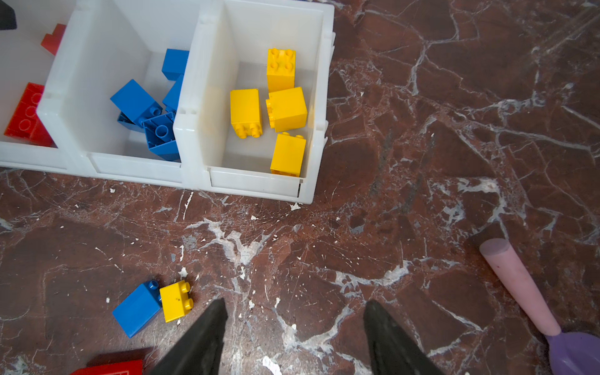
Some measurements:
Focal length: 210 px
The sideways and vertical offset from the gripper's axis to the small yellow brick seen at <288, 155> is 0.2 cm to the left and 1.5 cm up.
Along the tool axis, the pink cylinder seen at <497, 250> sits beyond the tool tip by 10.1 cm.
From the fingertips, the distance to the blue brick seen at <140, 306> comes to 20.3 cm.
The side of the gripper that the pink cylinder is on is the right.
The along-axis distance from the fingertips to the small yellow brick seen at <288, 155> works out to 15.6 cm.
